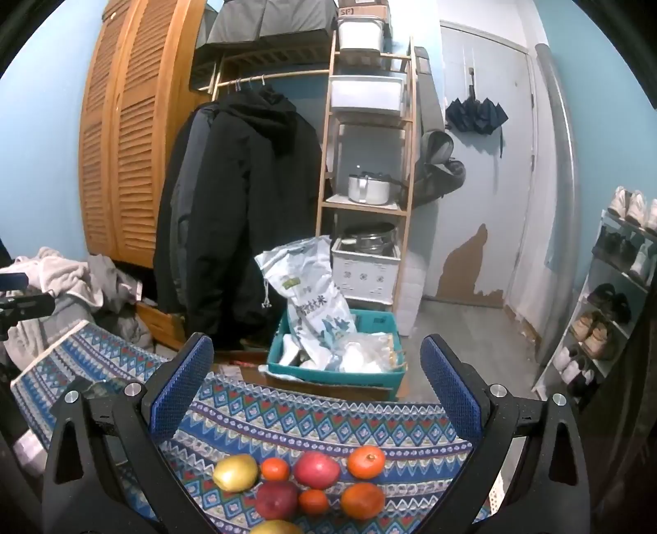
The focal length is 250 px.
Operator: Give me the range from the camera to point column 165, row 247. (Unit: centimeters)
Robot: 71.0 cm, roughly.
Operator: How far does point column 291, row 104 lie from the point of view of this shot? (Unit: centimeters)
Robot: Around 79.4 cm.
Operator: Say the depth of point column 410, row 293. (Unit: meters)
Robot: It's roughly 1.162 m from the lens.
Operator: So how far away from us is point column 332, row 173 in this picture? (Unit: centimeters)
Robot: Looks like 100.6 cm.
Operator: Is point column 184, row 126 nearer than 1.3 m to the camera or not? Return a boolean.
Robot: True
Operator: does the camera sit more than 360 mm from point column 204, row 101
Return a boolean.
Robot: True
